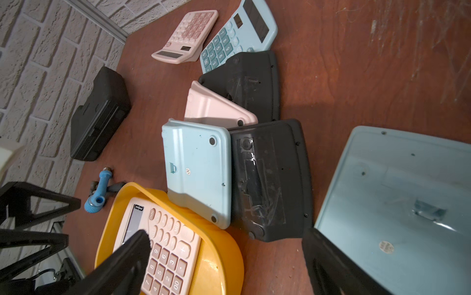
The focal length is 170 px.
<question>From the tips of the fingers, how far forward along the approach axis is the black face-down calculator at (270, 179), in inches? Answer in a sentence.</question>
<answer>Depth-wise, along the approach, the black face-down calculator at (270, 179) lies in front of the fingers by 2.8 in.</answer>
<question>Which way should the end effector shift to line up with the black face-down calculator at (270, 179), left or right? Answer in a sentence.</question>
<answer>To line up with the black face-down calculator at (270, 179), the gripper must shift right.</answer>
